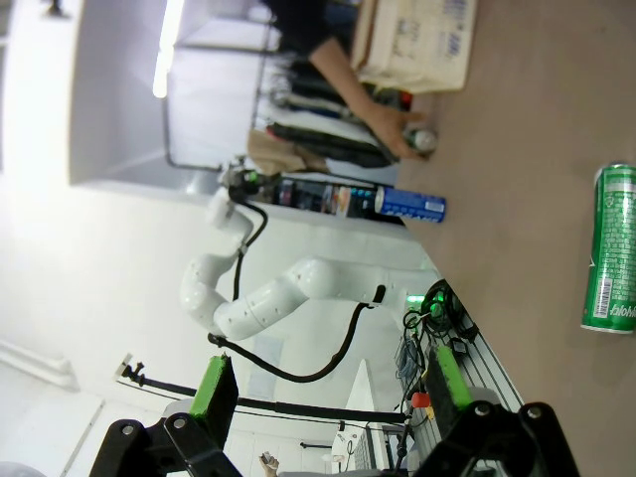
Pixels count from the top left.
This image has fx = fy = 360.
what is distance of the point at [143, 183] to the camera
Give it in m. 2.081 m
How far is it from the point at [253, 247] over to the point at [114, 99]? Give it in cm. 131.3 cm
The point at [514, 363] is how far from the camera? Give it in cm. 38.3 cm
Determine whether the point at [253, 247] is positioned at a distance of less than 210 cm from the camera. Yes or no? yes
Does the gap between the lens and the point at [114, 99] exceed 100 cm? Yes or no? yes
